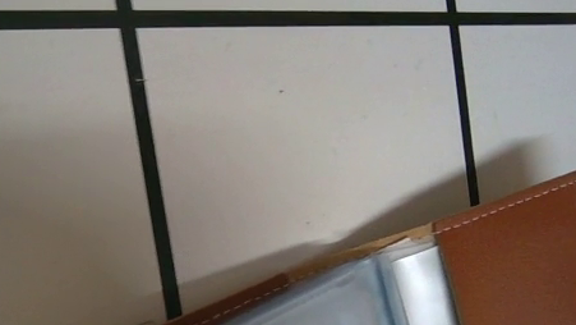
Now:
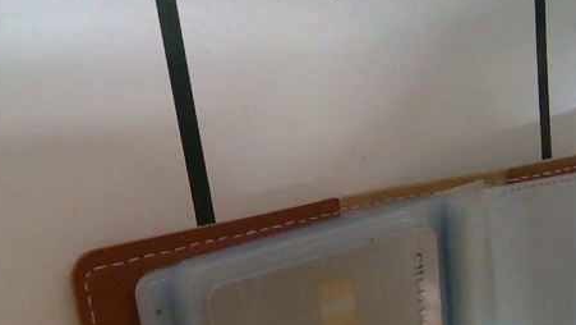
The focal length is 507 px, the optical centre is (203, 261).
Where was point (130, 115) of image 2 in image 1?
[106, 184]
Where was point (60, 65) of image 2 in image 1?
[50, 144]
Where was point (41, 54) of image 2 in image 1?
[35, 135]
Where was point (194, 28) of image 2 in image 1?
[162, 116]
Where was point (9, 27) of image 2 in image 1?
[11, 114]
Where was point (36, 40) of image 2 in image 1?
[32, 124]
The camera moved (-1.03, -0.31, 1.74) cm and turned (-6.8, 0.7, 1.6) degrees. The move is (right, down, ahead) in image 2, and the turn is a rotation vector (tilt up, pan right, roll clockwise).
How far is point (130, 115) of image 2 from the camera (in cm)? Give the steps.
Same point in image 1: (106, 184)
Lens distortion: small
Corrected for the turn = (106, 184) rotated by (6.8, -0.7, -1.6) degrees = (94, 124)
Disparity in x = 94 − 130 = -36 px
Pixels from centre = 94 − 203 = -109 px
Depth = (focal length × move right − pixels from centre × move ahead) ÷ disparity = (507 × (-1.03) − (-109) × 1.74) ÷ (-36) = (-522.21 − (-189.66)) ÷ (-36) = -332.55 ÷ (-36) = 9.2 cm
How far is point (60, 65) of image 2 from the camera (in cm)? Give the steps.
Same point in image 1: (50, 144)
Lens distortion: small
Corrected for the turn = (50, 144) rotated by (6.8, -0.7, -1.6) degrees = (33, 83)
Disparity in x = 33 − 60 = -27 px
Pixels from centre = 33 − 203 = -170 px
Depth = (focal length × move right − pixels from centre × move ahead) ÷ disparity = (507 × (-1.03) − (-170) × 1.74) ÷ (-27) = (-522.21 − (-295.8)) ÷ (-27) = -226.41 ÷ (-27) = 8.4 cm
